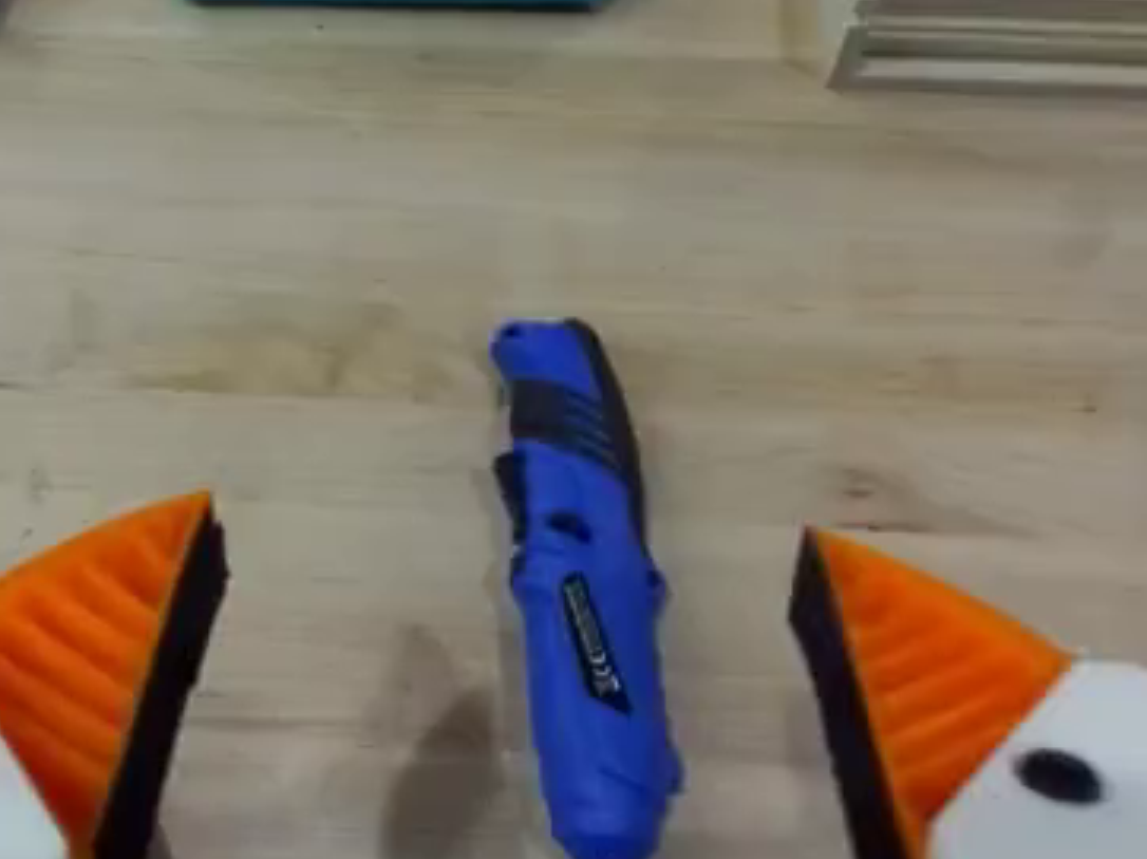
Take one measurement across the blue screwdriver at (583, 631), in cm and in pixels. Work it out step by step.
Actual span ≈ 4.5 cm
Edge pixels: (528, 640), (654, 621)
Span in the image = √((654 - 528)² + (640 - 621)²) = 127 px
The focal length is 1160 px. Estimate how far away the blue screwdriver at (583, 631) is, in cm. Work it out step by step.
Depth = focal length · actual span / span in the image = 1160 · 4.5 / 127 = 41.1 cm
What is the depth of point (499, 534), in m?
0.461
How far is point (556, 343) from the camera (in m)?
0.453
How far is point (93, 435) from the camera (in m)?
0.481
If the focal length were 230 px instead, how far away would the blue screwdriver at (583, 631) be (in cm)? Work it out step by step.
Depth = focal length · actual span / span in the image = 230 · 4.5 / 127 = 8.1 cm
